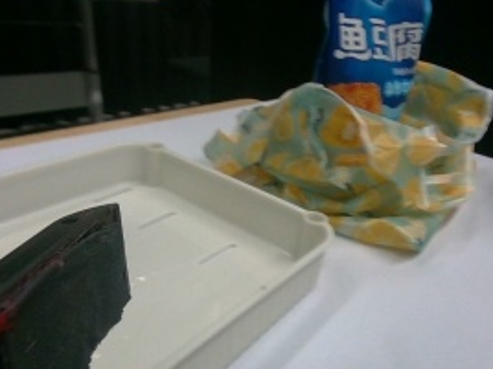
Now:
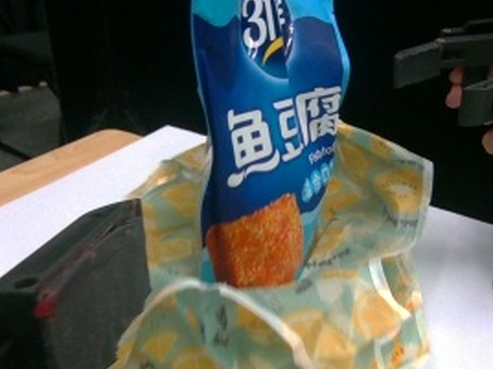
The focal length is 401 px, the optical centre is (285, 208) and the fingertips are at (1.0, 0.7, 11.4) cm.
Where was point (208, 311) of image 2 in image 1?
[315, 105]
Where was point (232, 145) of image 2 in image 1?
[340, 33]
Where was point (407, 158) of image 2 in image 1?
[474, 88]
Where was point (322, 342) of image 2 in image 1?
[380, 138]
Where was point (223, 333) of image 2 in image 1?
[320, 123]
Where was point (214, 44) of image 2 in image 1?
out of view
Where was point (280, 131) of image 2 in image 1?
[373, 38]
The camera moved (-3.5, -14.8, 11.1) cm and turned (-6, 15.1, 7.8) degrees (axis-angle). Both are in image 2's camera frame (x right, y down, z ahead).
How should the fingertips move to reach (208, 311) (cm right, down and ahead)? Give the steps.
In image 1: (315, 105)
Lens distortion: small
Corrected for the turn = (315, 105) rotated by (6, -15.1, -7.8) degrees = (190, 60)
Shift in y = 60 - 311 = -251 px
Pixels from centre = 60 - 208 = -148 px
Depth = (focal length * move down - pixels from centre * move ahead) / shift = (401 * (-14.8) - (-148) * 11.1) / (-251) = (-5934.8 - (-1642.8)) / (-251) = -4292 / (-251) = 17.1 cm
Right of the camera = (x - centre x) * depth / focal length = (208 - 285) * 17.1 / 401 = -3.3 cm
Down from the camera = (y - centre y) * depth / focal length = (311 - 208) * 17.1 / 401 = 4.4 cm
From the fingertips = (right, down, depth) - fingertips = (-3.3, 4.4, 17.1) - (1.0, 0.7, 11.4) = (-4.3, 3.7, 5.7) cm
Between the fingers? no
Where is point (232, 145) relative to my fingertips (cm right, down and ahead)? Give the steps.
In image 1: (340, 33)
Lens distortion: small
Corrected for the turn = (340, 33) rotated by (6, -15.1, -7.8) degrees = (205, -20)
Shift in y = -20 - 145 = -165 px
Pixels from centre = -20 - 208 = -228 px
Depth = (focal length * move down - pixels from centre * move ahead) / shift = (401 * (-14.8) - (-228) * 11.1) / (-165) = (-5934.8 - (-2530.8)) / (-165) = -3404 / (-165) = 20.6 cm
Right of the camera = (x - centre x) * depth / focal length = (232 - 285) * 20.6 / 401 = -2.7 cm
Down from the camera = (y - centre y) * depth / focal length = (145 - 208) * 20.6 / 401 = -3.2 cm
From the fingertips = (right, down, depth) - fingertips = (-2.7, -3.2, 20.6) - (1.0, 0.7, 11.4) = (-3.7, -3.9, 9.2) cm
Between the fingers? no
